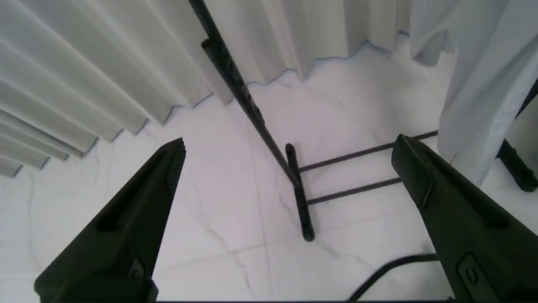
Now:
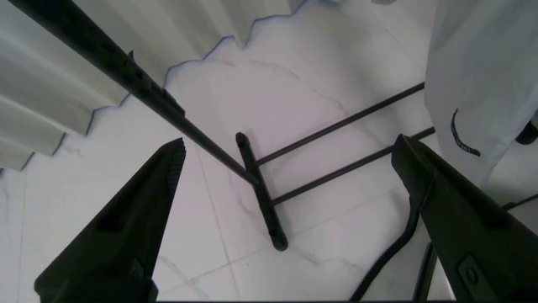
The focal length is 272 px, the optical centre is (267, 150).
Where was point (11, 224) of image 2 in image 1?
[97, 184]
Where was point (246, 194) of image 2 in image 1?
[287, 193]
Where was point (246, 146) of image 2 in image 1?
[293, 155]
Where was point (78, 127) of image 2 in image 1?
[159, 117]
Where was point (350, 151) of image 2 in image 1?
[377, 173]
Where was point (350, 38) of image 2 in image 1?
[392, 81]
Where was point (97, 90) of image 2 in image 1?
[182, 91]
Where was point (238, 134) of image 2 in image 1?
[287, 144]
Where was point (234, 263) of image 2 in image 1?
[269, 244]
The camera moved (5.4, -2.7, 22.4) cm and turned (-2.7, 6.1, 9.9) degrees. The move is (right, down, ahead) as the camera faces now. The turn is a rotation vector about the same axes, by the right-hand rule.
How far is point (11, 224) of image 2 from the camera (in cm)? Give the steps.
In image 1: (97, 184)
Lens distortion: too large to triangulate
Depth: about 109.1 cm
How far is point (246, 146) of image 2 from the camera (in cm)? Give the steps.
In image 1: (293, 155)
Lens distortion: small
Without the rotation = (293, 155) rotated by (2.7, -6.1, -9.9) degrees = (263, 140)
Disparity in x = 263 - 246 = 17 px
Pixels from centre = 263 - 267 = -4 px
Depth = (focal length * move right - pixels from centre * move ahead) / disparity = (272 * 5.4 - (-4) * 22.4) / 17 = (1468.8 - (-89.6)) / 17 = 1558.4 / 17 = 91.7 cm
